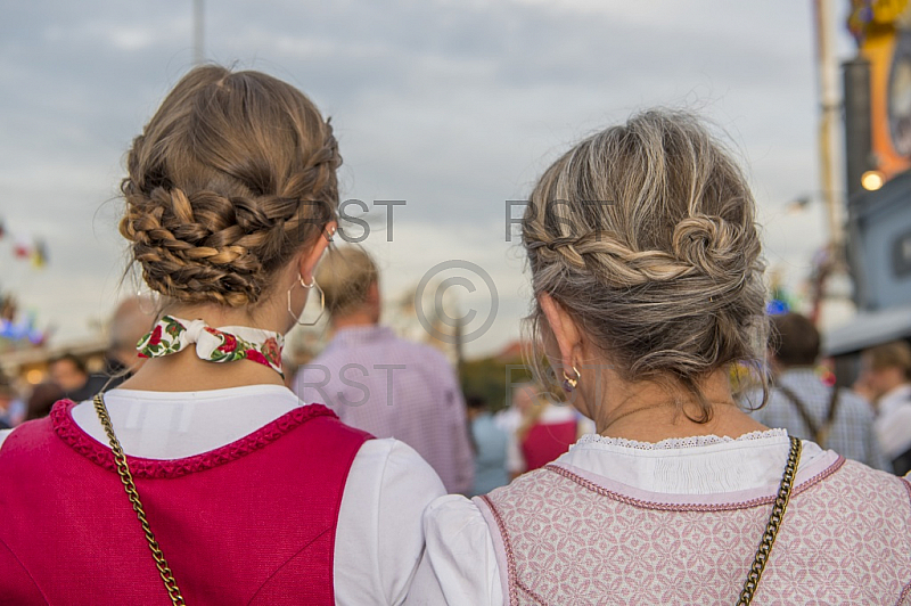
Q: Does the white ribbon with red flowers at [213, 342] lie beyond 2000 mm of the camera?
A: No
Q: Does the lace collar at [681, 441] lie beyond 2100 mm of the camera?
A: No
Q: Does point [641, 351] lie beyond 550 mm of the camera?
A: Yes
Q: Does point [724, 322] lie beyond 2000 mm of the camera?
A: No
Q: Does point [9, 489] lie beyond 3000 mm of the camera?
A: No
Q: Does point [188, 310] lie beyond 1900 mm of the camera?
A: No
